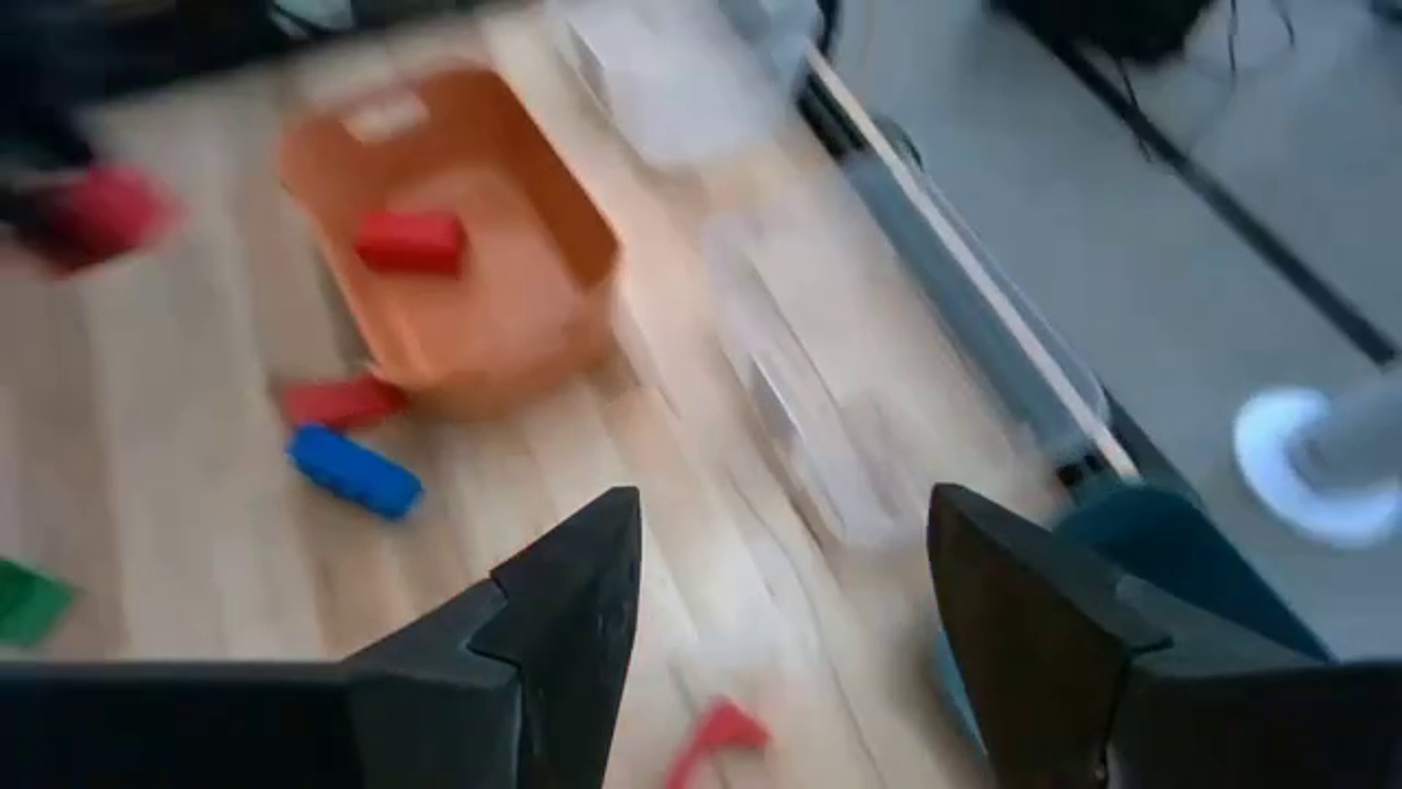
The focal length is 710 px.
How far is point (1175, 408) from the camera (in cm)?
141.1
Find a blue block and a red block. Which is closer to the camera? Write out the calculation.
Blue block: pixel (338, 463), depth ≈ 36.6 cm
Red block: pixel (406, 242), depth ≈ 42.8 cm
Depths: 36.6 < 42.8
Closer: blue block
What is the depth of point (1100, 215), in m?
1.635
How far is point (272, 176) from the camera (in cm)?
49.3
